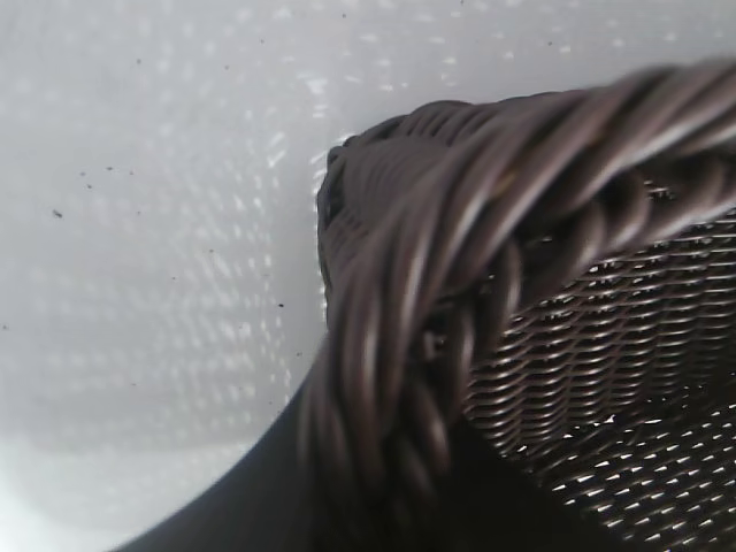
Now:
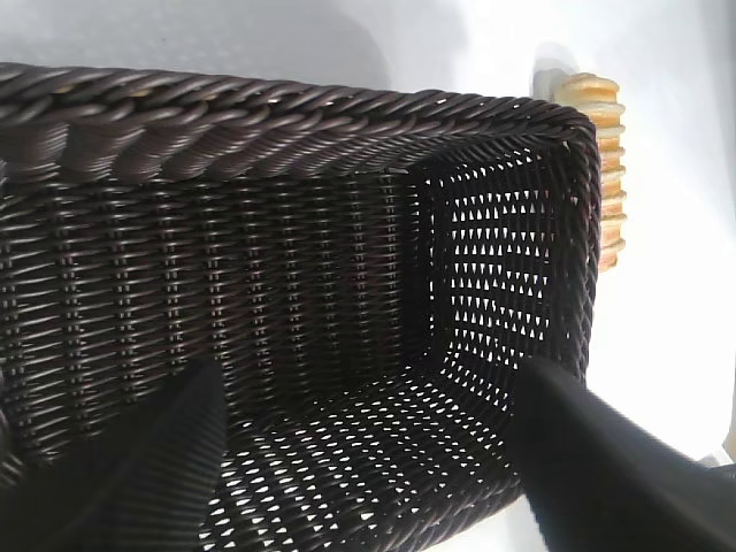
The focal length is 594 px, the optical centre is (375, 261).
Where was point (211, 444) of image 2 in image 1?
on the gripper
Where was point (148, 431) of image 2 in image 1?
on the gripper
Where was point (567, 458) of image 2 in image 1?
on the gripper
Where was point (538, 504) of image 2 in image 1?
on the gripper
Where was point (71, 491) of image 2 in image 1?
on the gripper
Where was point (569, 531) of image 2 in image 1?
on the gripper
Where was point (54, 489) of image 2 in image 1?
on the gripper
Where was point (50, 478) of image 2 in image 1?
on the gripper
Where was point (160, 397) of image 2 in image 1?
on the gripper
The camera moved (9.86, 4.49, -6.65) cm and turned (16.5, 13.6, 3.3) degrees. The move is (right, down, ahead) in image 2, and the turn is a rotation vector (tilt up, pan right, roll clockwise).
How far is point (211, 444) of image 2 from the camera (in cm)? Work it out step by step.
Match in image 1: it moves with the camera, so can't triangulate
Depth ≈ 10.8 cm
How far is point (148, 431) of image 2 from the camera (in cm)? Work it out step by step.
Match in image 1: it moves with the camera, so can't triangulate
Depth ≈ 8.6 cm
